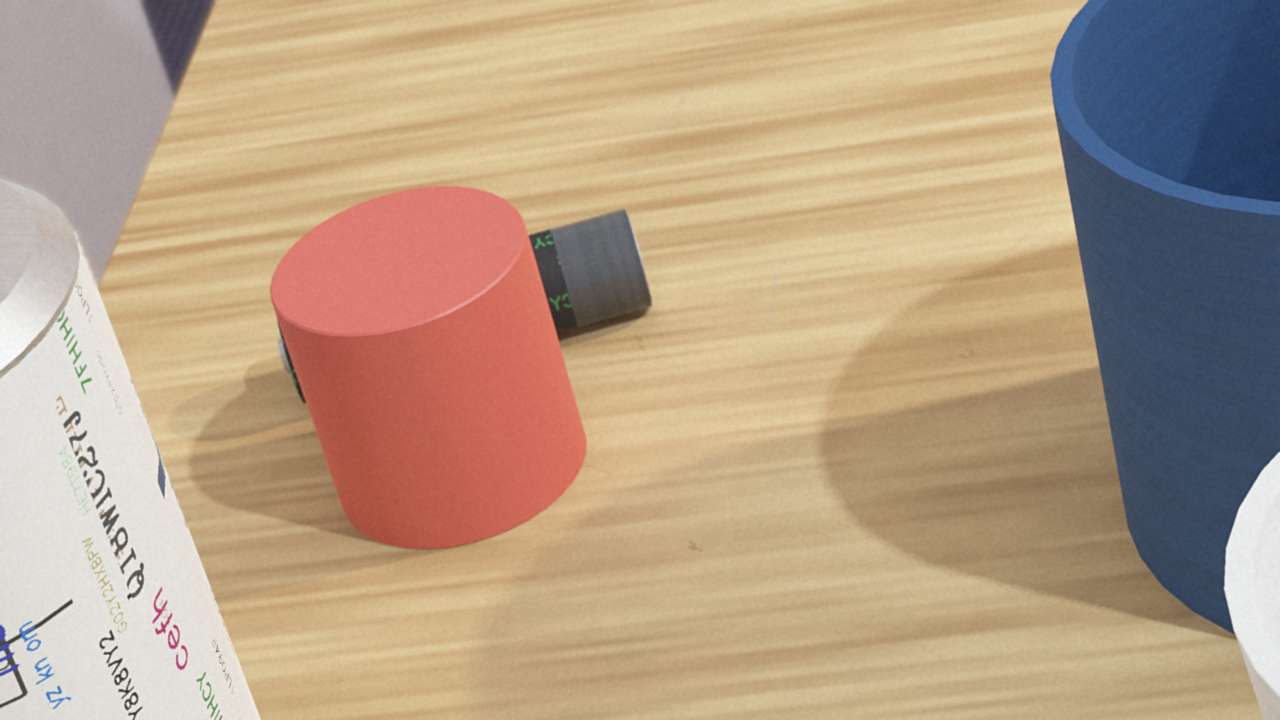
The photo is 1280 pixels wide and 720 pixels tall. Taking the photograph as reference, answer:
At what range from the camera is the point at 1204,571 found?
1.558ft

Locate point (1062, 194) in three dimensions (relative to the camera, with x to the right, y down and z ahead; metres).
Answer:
(0.076, -0.030, 0.585)

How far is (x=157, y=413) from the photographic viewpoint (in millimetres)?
592

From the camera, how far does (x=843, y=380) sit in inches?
21.74

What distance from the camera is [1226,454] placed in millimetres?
456

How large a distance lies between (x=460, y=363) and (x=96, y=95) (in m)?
1.504

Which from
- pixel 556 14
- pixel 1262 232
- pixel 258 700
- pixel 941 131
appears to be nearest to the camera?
pixel 1262 232

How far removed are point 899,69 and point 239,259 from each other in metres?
0.134

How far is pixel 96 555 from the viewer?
402 millimetres

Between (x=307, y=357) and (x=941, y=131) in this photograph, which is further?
(x=941, y=131)

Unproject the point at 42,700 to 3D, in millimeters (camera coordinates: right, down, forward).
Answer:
(-74, 42, 402)

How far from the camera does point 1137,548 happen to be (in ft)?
1.630

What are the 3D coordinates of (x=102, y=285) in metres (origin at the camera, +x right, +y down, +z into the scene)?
(-0.105, -0.015, 0.635)

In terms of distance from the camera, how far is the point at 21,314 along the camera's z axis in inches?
15.33

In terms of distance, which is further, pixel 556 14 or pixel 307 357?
pixel 556 14

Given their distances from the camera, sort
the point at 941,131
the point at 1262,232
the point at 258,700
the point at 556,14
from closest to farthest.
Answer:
the point at 1262,232
the point at 258,700
the point at 941,131
the point at 556,14

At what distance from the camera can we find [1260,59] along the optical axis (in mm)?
505

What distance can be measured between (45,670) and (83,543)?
0.054 feet

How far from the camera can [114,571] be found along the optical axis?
0.406 meters

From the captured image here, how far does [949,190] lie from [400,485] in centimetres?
12.5

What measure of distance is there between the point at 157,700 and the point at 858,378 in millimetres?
173
